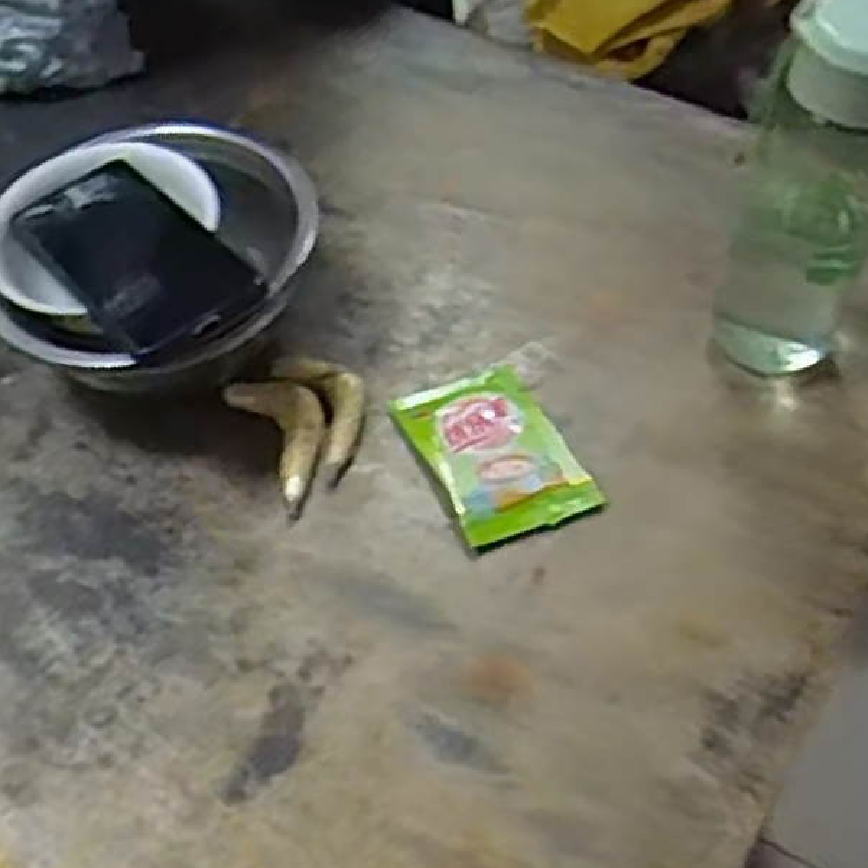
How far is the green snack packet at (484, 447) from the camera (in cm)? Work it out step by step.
Opposite edges: (454, 381), (542, 531)
Physical size ≈ 9.5 cm
Apparent size = √((542 − 454)² + (531 − 381)²) = 174 px
Focal length ≈ 1170 px
Depth = focal length × physical size ÷ apparent size = 1170 × 9.5 ÷ 174 = 63.9 cm
